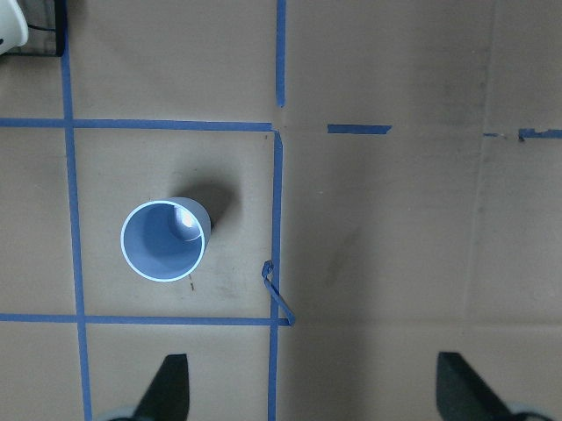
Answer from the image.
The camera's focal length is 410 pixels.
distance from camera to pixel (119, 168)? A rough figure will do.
roughly 471 mm

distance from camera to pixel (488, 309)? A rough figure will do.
roughly 507 mm

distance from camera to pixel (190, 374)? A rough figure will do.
roughly 518 mm

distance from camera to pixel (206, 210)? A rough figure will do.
roughly 481 mm

